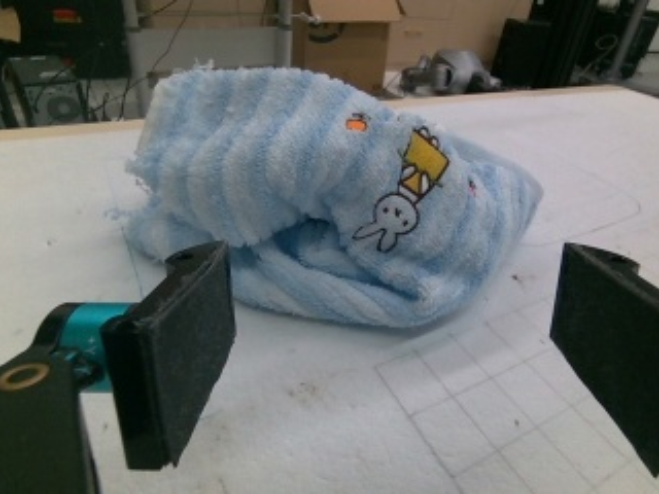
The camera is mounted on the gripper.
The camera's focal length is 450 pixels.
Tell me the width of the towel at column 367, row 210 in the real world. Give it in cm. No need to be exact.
Around 10 cm across.
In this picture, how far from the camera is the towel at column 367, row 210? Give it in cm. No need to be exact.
18 cm from the camera.
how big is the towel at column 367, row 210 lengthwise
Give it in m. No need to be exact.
0.16 m, roughly.
